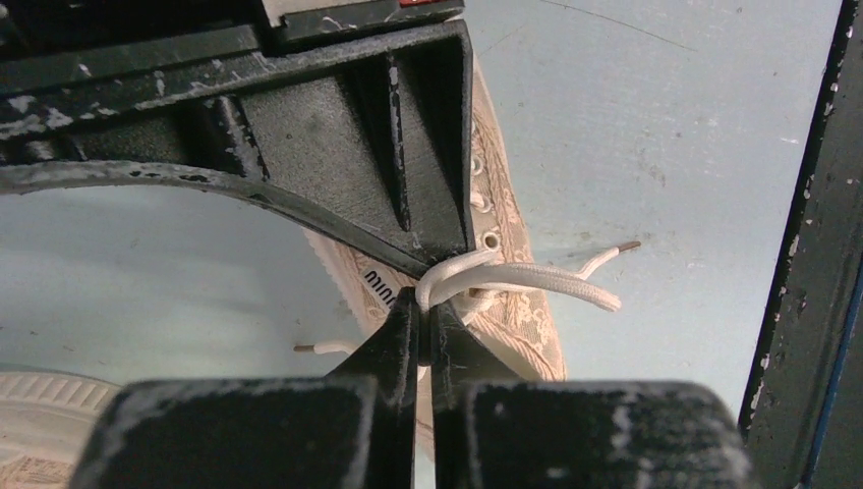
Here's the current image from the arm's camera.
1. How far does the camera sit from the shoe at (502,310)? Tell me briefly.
Looks like 0.166 m.
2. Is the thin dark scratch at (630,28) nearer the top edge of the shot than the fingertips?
Yes.
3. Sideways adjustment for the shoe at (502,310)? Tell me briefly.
Around 0.028 m to the right.
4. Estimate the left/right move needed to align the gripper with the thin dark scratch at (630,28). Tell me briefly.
From here, 0.111 m to the right.
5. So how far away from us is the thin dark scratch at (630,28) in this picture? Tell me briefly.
It's about 0.239 m away.
